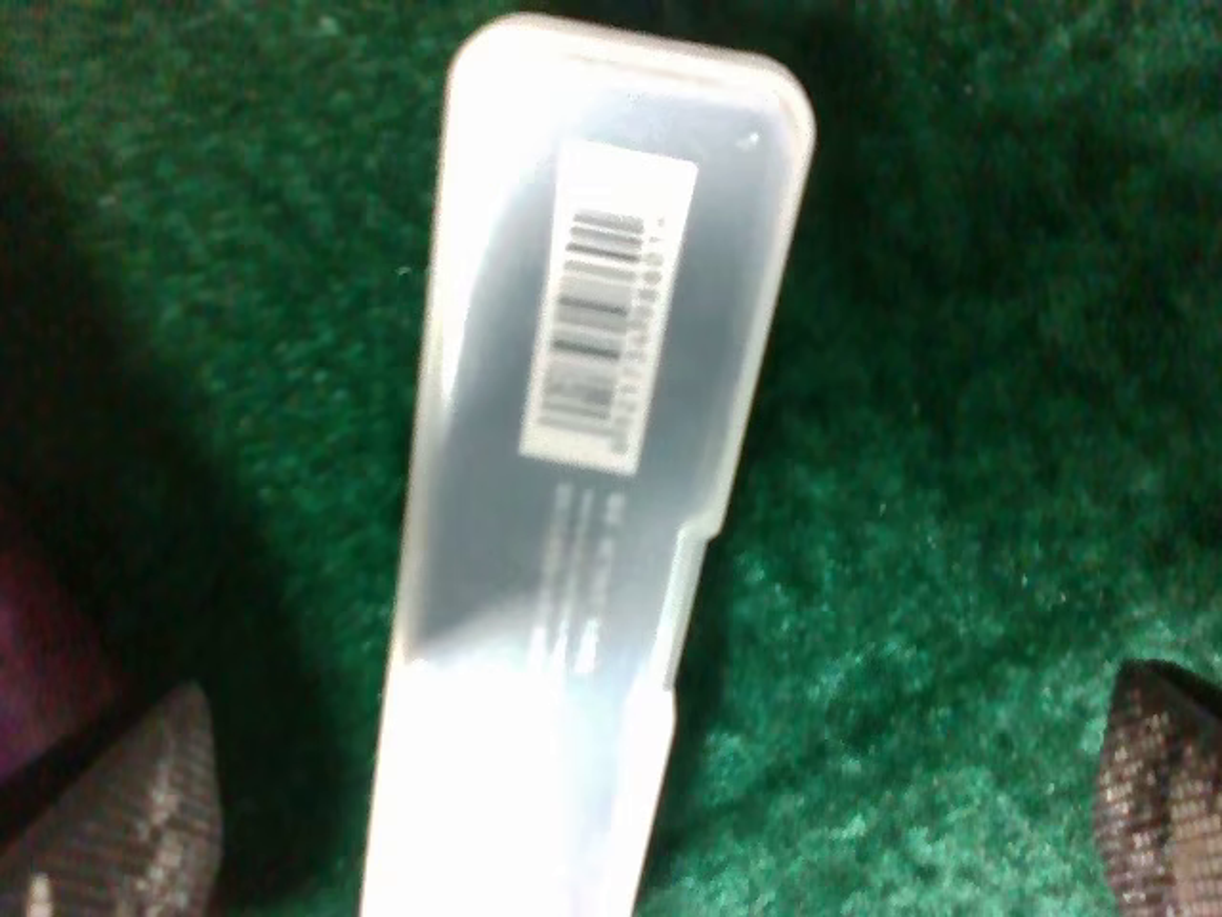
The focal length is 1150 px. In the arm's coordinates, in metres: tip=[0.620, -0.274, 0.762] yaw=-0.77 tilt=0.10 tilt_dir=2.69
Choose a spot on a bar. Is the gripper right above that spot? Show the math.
Bar: pixel (583, 476)
Where the gripper would land: (660, 658)
Offset right in the image ≈ -0.009 m
Offset up in the image ≈ 0.025 m
Image right, in the arm's axes = (cos(yaw), sin(yaw)) = (cos(-0.77), sin(-0.77)) = (0.718, -0.696)
Image up, in the arm's axes = (-sin(yaw), cos(yaw)) = (0.696, 0.718)
Move = offset right × image right + offset up × image up = -0.009 × (0.718, -0.696) + 0.025 × (0.696, 0.718) = (0.011, 0.024) m
New position = tip + move = (0.620, -0.274) + (0.011, 0.024) = (0.631, -0.250) m
Length of the move = √(0.011² + 0.024²) = 0.026 m
Lined up (within 0.02 m)? 0.026 ≥ 0.02, so no
